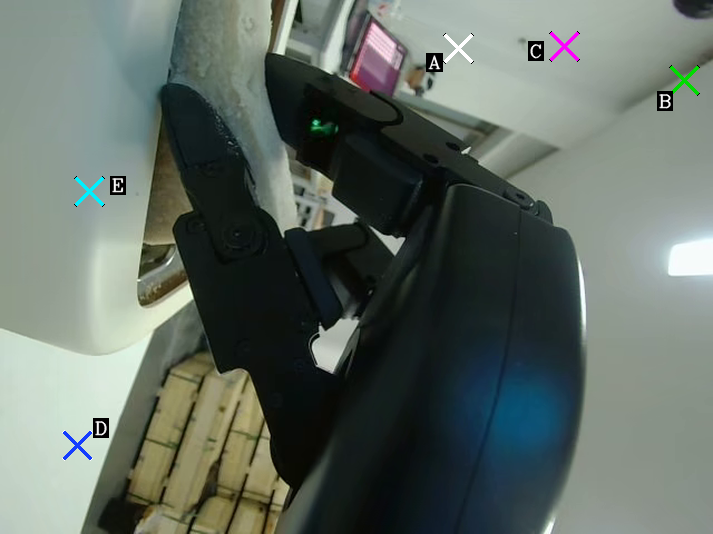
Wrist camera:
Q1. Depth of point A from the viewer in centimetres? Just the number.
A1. 283

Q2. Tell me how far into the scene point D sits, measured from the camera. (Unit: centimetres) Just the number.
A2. 42

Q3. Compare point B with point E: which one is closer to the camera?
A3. point E

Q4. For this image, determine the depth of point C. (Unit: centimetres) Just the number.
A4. 257

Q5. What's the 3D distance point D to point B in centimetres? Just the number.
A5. 400

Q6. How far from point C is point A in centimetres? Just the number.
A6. 80

